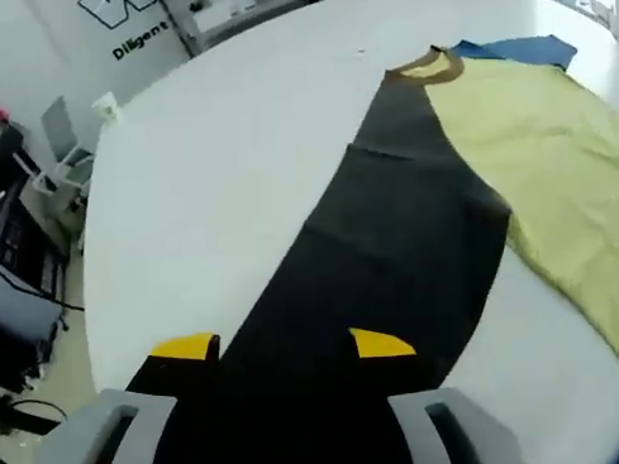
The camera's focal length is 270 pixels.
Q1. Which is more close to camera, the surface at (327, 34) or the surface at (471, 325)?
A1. Closer: the surface at (471, 325)

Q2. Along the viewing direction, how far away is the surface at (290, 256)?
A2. 0.180 m from the camera.

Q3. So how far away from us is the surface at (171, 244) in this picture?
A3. Approximately 0.217 m.

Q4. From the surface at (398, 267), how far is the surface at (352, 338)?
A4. My estimate is 0.067 m.

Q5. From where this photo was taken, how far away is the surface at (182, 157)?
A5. It's about 0.297 m away.

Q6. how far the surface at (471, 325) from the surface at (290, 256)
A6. I get 0.124 m.

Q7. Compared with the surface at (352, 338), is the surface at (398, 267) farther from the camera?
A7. yes

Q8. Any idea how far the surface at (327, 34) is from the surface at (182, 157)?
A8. Somewhere around 0.394 m.

